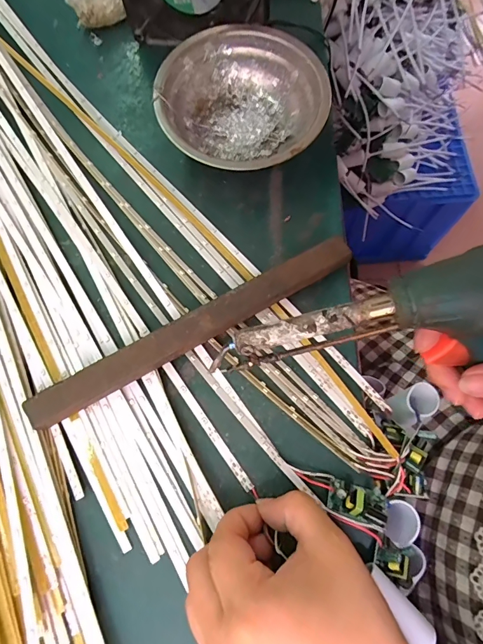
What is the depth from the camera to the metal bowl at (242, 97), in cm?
30.2
